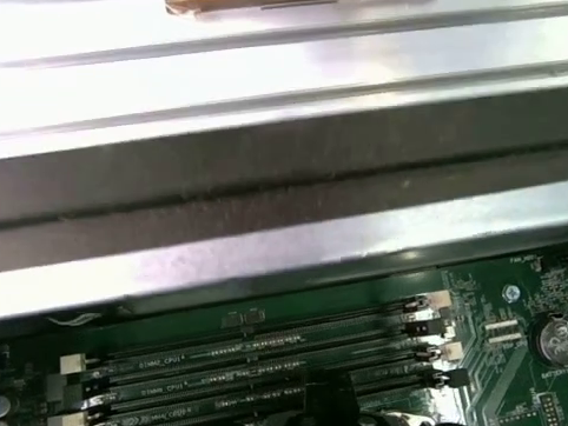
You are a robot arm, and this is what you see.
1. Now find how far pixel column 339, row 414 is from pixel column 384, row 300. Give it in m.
0.092
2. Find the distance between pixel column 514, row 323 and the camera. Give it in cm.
20.2
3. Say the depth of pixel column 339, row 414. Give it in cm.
11.5
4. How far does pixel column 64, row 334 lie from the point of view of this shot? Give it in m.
0.192
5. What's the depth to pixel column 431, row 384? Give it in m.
0.188
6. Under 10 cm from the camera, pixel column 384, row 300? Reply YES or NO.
NO.
